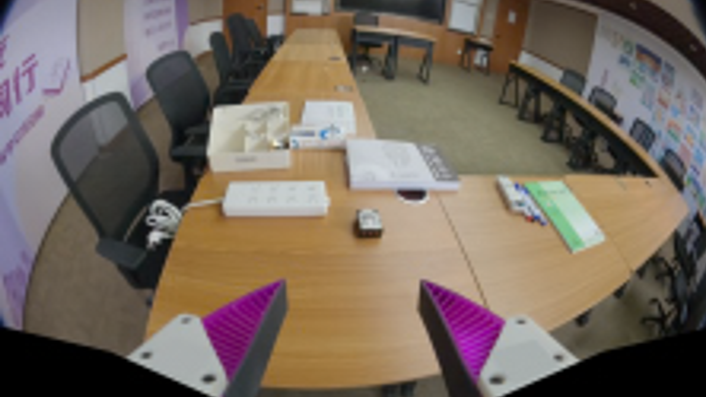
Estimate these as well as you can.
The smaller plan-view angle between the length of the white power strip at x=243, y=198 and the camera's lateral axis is 6 degrees.
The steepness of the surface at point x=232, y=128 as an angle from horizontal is 50 degrees.
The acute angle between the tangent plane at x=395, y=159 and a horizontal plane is 1 degree.
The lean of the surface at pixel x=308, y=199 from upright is 85 degrees.
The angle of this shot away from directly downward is 49 degrees.
